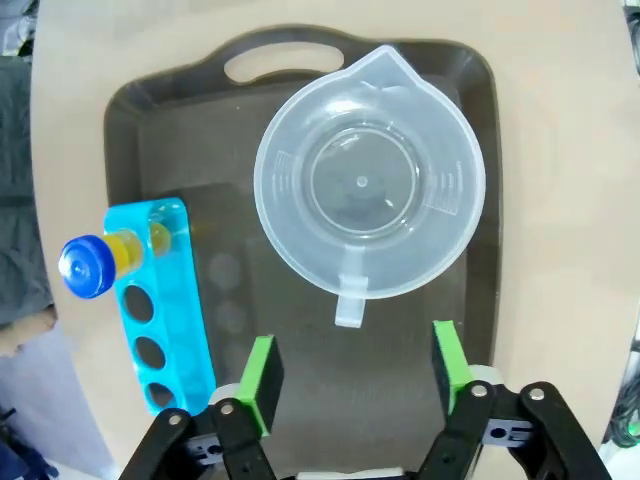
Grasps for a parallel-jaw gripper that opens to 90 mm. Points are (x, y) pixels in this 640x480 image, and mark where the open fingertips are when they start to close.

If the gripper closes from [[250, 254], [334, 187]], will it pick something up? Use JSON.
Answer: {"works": true}

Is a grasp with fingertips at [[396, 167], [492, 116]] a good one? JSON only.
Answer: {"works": true}

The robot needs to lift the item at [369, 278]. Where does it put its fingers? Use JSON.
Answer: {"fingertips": [[346, 205], [448, 94]]}

